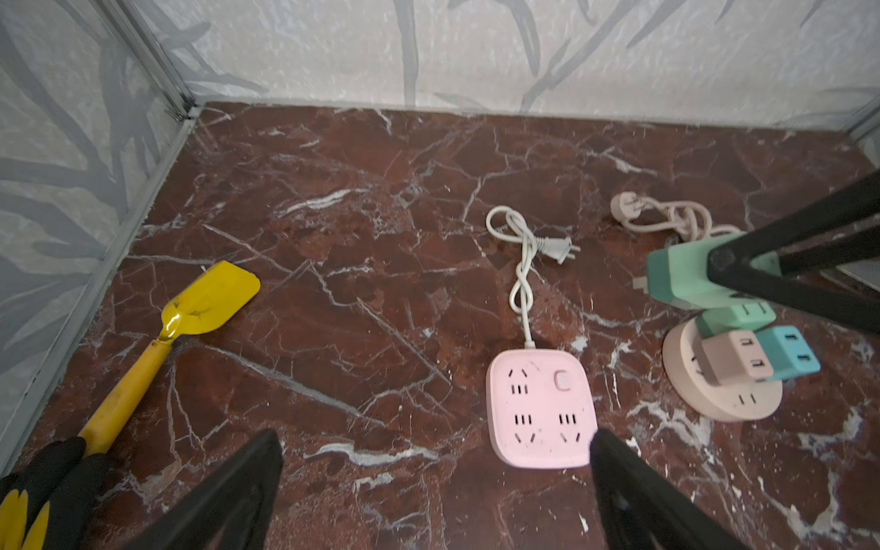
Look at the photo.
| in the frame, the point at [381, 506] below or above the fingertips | below |
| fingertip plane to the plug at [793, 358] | 153 mm |
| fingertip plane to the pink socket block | 152 mm |
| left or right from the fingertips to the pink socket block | right |
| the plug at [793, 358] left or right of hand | right |
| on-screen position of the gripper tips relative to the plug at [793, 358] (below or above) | below |
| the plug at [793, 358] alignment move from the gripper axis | right: 325 mm and down: 101 mm |
